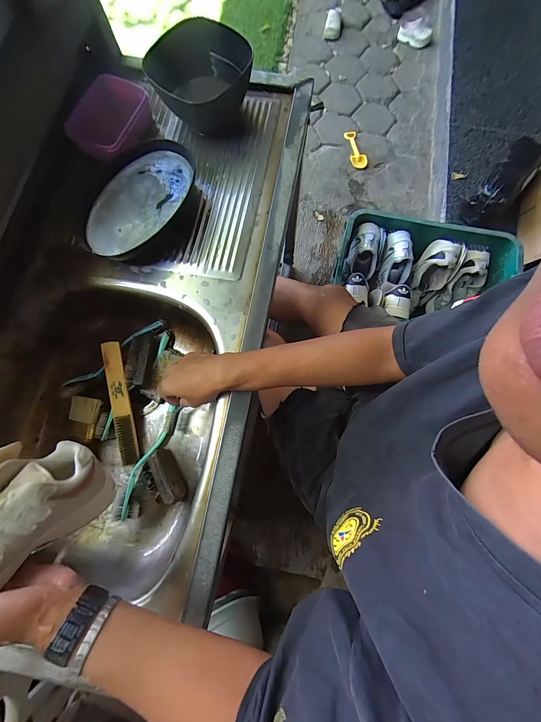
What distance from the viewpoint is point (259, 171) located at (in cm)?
52.0

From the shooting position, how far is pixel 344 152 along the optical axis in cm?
138.7

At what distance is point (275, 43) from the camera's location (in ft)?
4.76

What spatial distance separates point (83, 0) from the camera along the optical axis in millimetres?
472

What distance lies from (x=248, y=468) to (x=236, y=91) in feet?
3.22

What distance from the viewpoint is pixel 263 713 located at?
0.815 ft

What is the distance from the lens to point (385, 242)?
929 millimetres

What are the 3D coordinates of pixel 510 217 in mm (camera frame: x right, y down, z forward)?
(852, -511, 1019)

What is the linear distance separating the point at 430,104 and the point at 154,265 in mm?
1811

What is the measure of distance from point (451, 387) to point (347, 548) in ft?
0.64

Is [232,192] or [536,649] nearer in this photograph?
[536,649]

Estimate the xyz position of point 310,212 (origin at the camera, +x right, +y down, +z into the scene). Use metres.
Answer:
(0.181, -0.676, 1.307)

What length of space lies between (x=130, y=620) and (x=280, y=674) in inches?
6.57

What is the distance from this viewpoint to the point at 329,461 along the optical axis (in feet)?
1.52

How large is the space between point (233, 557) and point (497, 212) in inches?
59.58

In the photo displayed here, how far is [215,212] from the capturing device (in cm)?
50.4

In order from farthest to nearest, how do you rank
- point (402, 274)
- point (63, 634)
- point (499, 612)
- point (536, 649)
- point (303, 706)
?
point (402, 274), point (63, 634), point (303, 706), point (499, 612), point (536, 649)

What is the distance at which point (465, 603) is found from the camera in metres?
0.17

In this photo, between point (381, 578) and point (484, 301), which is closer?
point (381, 578)

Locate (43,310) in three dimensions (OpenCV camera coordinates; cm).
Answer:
(-38.4, -8.5, 48.6)

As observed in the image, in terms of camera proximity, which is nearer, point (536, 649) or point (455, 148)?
point (536, 649)

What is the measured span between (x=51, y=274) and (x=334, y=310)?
52.4 centimetres

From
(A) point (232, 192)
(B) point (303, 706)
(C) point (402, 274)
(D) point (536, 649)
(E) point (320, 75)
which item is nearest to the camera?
(D) point (536, 649)
